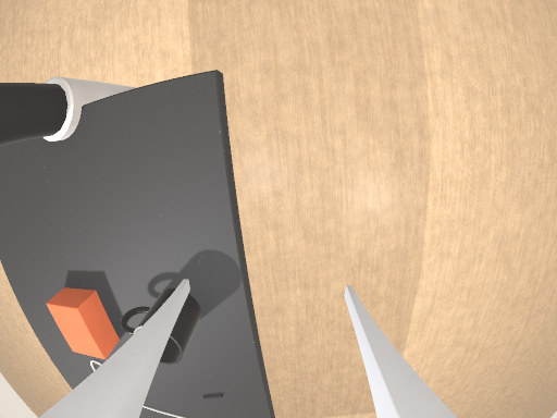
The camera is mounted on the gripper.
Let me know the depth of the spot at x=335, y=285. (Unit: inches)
47.7 in
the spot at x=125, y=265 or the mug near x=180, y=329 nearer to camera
the mug near x=180, y=329
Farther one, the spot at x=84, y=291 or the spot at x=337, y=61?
the spot at x=337, y=61
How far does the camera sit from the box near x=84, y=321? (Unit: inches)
12.8 in
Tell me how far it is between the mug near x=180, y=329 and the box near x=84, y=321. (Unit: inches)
7.3 in
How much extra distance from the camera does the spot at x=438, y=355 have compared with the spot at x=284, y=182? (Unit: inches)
10.3 in
